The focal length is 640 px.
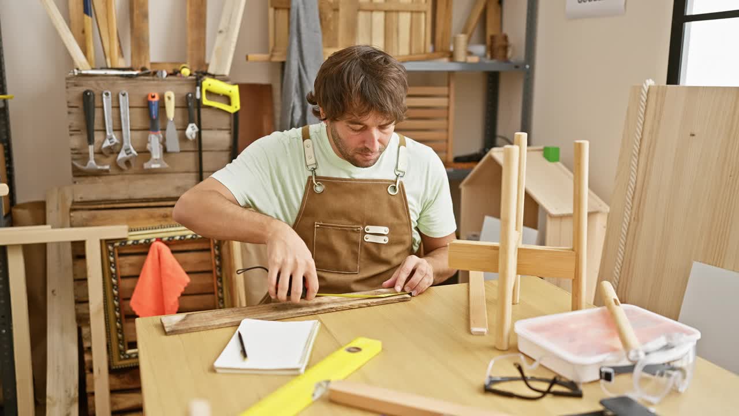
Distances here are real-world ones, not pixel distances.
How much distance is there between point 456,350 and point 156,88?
6.41ft

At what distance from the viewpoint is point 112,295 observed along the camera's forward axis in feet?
8.59

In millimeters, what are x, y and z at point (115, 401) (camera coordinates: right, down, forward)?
(-1055, 801, 2637)

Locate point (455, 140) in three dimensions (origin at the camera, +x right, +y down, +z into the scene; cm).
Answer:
(50, -39, 367)

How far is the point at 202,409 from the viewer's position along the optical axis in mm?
522

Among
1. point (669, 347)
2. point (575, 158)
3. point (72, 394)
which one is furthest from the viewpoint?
point (72, 394)

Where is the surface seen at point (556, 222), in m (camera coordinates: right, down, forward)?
(0.74, 0.06, 2.50)

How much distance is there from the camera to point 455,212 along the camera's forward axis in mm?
3781

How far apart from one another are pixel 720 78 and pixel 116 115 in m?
2.35

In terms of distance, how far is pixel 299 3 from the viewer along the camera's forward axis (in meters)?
2.90

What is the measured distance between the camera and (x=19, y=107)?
9.91 ft

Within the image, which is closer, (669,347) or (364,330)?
(669,347)

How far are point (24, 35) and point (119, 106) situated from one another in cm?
81

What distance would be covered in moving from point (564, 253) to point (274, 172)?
0.95 meters

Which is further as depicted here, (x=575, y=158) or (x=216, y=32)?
(x=216, y=32)

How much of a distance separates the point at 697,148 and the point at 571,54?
1464mm

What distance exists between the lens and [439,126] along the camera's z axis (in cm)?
337

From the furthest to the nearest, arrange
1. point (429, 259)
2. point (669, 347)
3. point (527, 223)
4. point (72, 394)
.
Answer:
point (527, 223), point (72, 394), point (429, 259), point (669, 347)

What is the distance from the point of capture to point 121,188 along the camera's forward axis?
267 centimetres

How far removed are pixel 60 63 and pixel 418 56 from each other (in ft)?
5.76

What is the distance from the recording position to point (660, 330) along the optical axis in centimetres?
106

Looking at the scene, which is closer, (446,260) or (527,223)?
(446,260)

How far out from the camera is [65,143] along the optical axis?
3.11 meters
